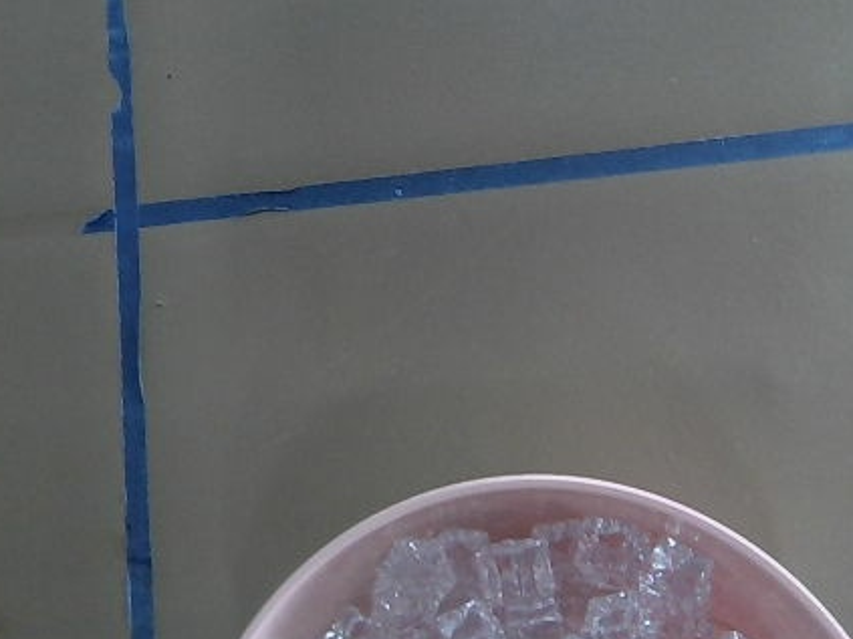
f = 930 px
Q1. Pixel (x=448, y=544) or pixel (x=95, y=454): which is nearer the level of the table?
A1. pixel (x=95, y=454)

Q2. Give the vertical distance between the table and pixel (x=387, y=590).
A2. 1.9 inches

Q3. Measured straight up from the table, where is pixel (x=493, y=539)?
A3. 2.0 inches

